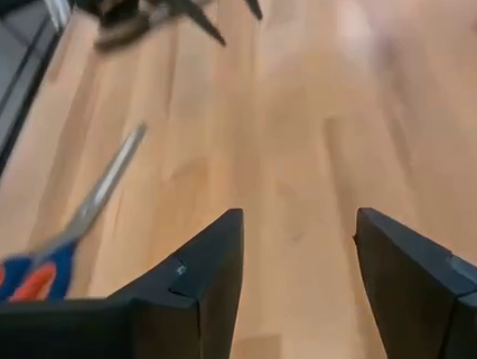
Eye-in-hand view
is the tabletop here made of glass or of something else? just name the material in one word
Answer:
wood
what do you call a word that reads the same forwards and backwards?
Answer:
it's called a palindrome.
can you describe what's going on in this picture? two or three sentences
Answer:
a black two-fingered gripper is held over a light wooden surface with visible planks. off to the left there's a metal-bladed tool with a blue and orange handle, partly cut off by the edge. some dark, blurry shapes show at the top of the view.
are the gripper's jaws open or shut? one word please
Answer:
open
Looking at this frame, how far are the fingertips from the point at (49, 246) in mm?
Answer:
~260mm
